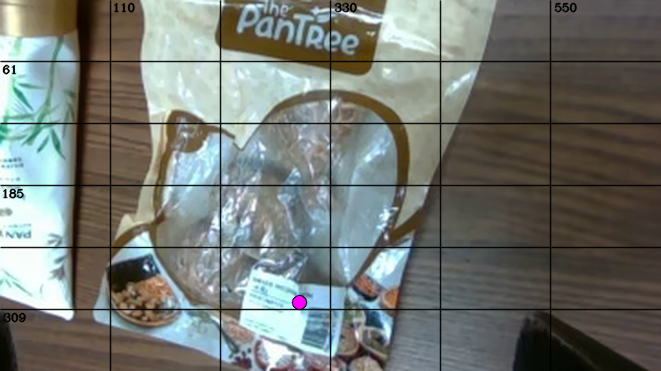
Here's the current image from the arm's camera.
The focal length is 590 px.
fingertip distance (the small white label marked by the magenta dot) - 8 inches
